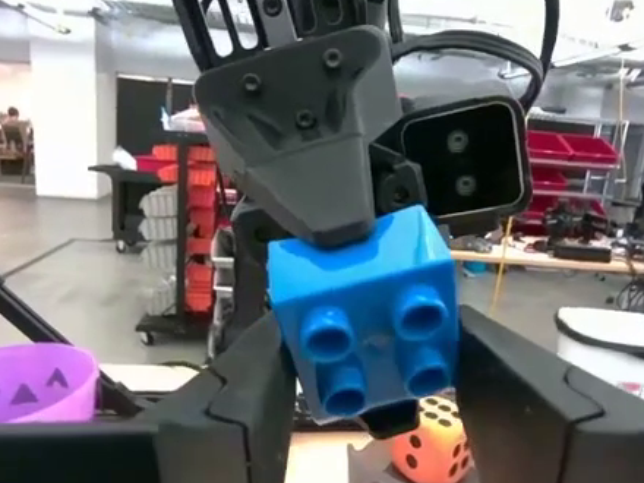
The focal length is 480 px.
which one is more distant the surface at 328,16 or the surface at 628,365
From the camera's viewpoint, the farther of the surface at 328,16 and the surface at 628,365 is the surface at 628,365.

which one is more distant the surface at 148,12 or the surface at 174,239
From the camera's viewpoint, the farther of the surface at 148,12 and the surface at 174,239 is the surface at 148,12.

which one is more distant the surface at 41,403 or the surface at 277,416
From the camera's viewpoint, the farther of the surface at 41,403 and the surface at 277,416 is the surface at 41,403.

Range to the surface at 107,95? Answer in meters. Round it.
Seen from the camera, the surface at 107,95 lies at a depth of 4.9 m.

